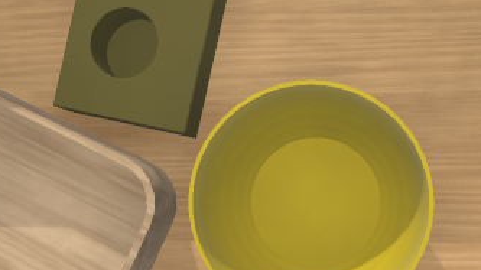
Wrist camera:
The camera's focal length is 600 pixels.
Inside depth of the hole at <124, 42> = 0.017 m
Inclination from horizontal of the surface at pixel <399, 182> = 62°
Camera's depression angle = 78°
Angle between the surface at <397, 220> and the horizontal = 60°
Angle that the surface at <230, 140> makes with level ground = 77°
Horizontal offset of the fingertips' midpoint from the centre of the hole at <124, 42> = 0.129 m
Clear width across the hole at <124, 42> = 0.030 m
